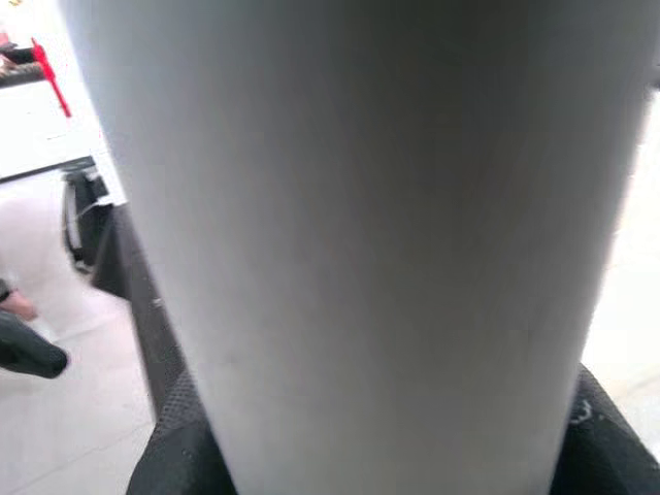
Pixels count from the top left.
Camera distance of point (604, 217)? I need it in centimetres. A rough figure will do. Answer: About 7 cm
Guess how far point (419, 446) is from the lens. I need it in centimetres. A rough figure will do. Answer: About 7 cm
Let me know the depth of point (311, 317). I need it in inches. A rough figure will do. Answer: About 3 in
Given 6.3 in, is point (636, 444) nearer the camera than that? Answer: Yep
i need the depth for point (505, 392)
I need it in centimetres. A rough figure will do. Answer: About 8 cm
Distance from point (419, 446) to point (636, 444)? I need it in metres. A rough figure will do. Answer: About 0.04 m
